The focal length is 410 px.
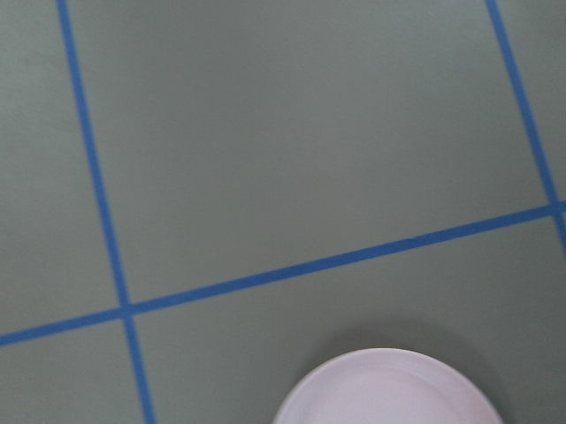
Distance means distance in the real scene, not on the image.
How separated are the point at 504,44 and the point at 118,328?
0.446 meters

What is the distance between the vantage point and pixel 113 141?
389 mm

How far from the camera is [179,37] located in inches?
15.60

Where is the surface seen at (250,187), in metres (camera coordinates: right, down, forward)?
(-0.030, -0.024, 0.382)

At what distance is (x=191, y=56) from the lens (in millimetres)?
394

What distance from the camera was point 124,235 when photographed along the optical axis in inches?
15.02

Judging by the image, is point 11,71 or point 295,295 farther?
point 11,71

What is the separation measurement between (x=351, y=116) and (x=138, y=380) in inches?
12.25

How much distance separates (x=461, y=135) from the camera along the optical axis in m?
0.380

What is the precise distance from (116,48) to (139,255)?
0.664 feet

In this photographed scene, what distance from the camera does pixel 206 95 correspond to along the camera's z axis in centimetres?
39.1

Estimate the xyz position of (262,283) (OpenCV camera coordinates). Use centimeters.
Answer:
(-1.9, 6.3, 37.5)

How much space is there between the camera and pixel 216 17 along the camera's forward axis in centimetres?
39.7

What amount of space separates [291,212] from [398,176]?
0.104m

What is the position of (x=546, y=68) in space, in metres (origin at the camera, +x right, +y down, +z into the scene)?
(0.247, -0.137, 0.383)

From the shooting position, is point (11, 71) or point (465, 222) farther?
point (11, 71)

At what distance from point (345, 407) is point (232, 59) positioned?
0.335 meters

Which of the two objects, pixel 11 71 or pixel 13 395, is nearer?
pixel 13 395

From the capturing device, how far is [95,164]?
388 millimetres

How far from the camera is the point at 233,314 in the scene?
1.223ft

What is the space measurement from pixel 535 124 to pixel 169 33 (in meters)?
0.357
